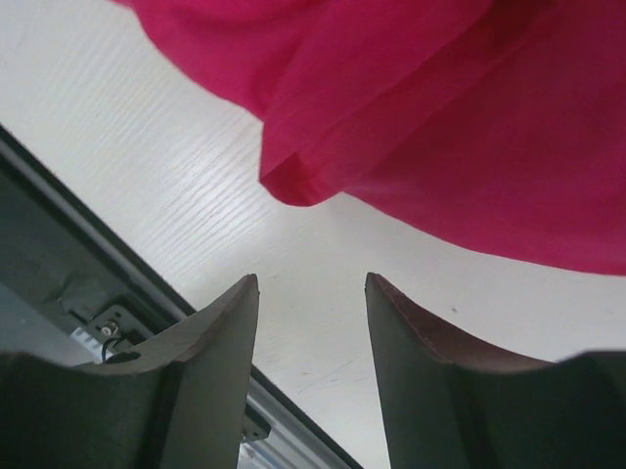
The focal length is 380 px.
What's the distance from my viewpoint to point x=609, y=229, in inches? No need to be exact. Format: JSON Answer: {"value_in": 7}
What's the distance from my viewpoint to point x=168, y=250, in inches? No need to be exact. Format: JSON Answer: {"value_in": 11}
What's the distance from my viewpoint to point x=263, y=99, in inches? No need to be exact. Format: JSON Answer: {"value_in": 7}
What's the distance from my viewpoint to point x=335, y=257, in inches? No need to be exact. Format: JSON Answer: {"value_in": 10}
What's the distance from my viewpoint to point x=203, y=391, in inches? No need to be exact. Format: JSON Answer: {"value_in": 3}
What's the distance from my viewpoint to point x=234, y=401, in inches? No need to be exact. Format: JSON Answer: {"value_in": 4}
